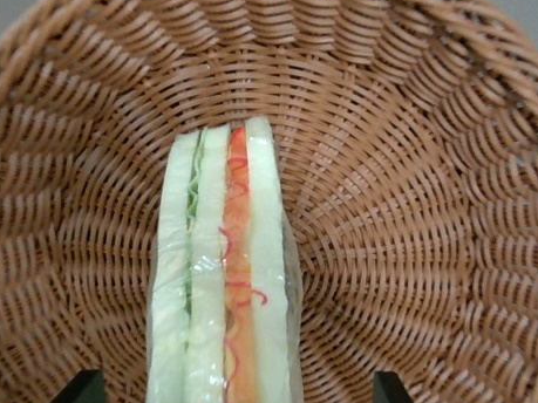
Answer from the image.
* **lateral correction for the basket seen at (443, 199):** right
* **end effector approach offset of the basket seen at (443, 199):** 7.7 cm
